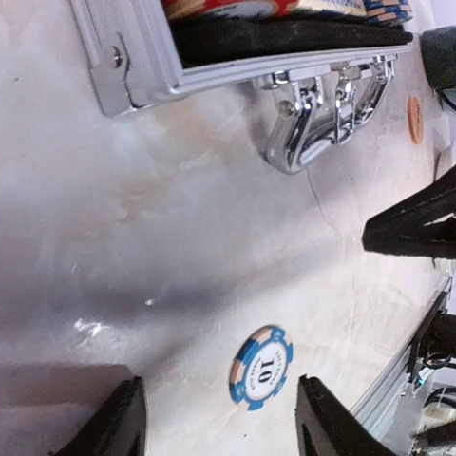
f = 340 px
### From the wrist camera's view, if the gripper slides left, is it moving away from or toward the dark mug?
away from

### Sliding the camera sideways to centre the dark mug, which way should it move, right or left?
right

